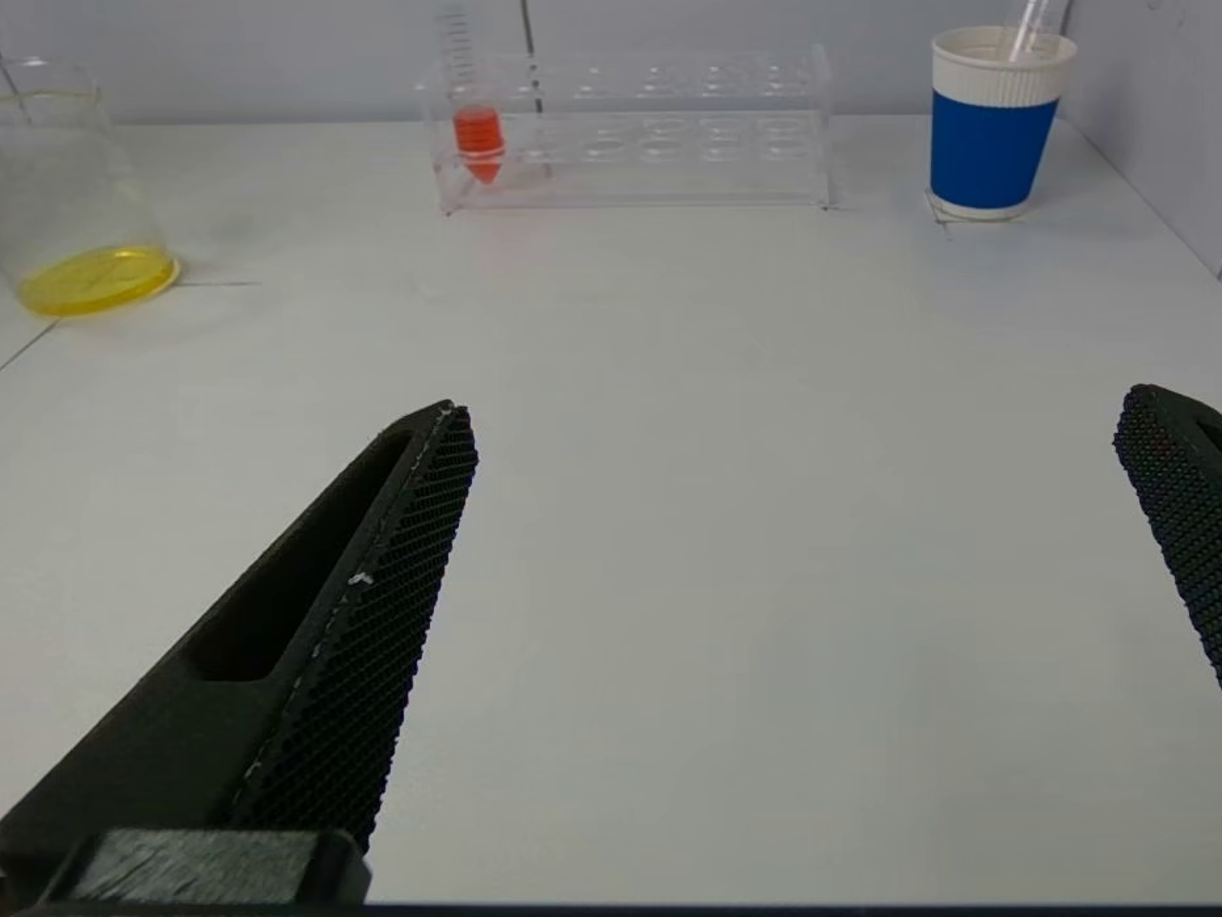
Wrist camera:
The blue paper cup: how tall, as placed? 9.0 cm.
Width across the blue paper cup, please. 6.3 cm.
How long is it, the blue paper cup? 10.9 cm.
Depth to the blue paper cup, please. 45.8 cm.
